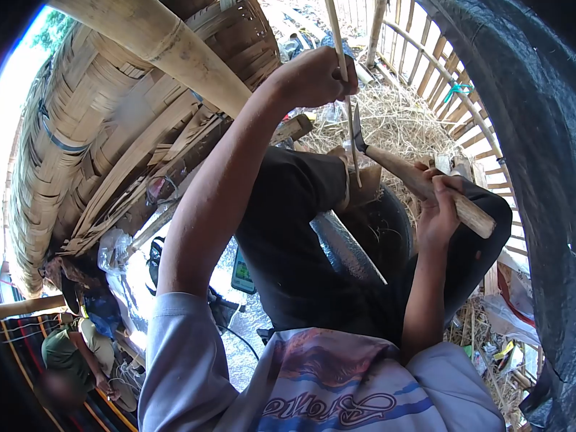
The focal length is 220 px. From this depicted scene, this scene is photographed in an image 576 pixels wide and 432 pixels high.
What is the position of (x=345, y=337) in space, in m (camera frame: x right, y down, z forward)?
(0.086, 0.194, 0.304)

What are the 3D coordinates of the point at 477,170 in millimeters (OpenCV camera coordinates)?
(822, -200, 691)

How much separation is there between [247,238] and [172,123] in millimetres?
425

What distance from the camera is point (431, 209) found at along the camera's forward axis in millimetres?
304

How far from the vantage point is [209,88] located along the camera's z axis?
0.364 m

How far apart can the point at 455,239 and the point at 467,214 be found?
0.104m

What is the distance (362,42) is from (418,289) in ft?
5.098

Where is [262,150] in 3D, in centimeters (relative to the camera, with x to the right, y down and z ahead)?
(-2.7, -6.5, 21.6)

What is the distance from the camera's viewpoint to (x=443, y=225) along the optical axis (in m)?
0.242

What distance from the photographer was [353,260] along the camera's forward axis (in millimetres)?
538

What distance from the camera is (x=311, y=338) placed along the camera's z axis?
295 mm

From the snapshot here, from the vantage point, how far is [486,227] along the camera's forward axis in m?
0.197

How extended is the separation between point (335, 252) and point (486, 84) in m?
0.674

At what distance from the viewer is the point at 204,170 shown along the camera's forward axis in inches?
8.01

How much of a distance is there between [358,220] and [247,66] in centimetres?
62.5

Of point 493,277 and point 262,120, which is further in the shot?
point 493,277

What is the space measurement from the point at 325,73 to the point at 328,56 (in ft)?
0.073

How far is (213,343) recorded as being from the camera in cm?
19.3

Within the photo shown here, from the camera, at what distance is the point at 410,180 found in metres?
0.292

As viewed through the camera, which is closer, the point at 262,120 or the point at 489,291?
the point at 262,120
